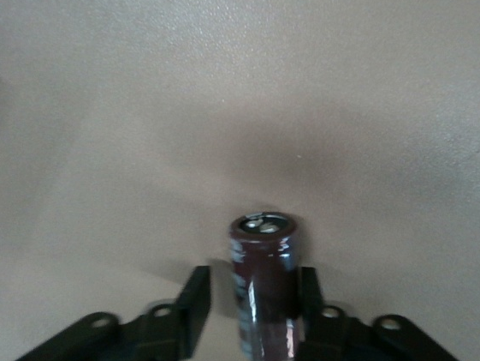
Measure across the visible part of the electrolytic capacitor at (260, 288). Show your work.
Actual size ≈ 2.7 cm
Edge pixels: (235, 289), (298, 287)
Apparent size = √((298 − 235)² + (289 − 287)²) = 63 px
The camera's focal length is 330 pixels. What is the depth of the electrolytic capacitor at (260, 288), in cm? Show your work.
Distance from the camera = focal length × actual size / apparent size = 330 × 2.7 / 63 = 14.1 cm
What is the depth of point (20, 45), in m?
0.142
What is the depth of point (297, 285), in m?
0.144
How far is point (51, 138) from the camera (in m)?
0.151
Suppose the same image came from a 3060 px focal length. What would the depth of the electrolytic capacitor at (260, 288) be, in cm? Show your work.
Distance from the camera = focal length × actual size / apparent size = 3060 × 2.7 / 63 = 131.1 cm
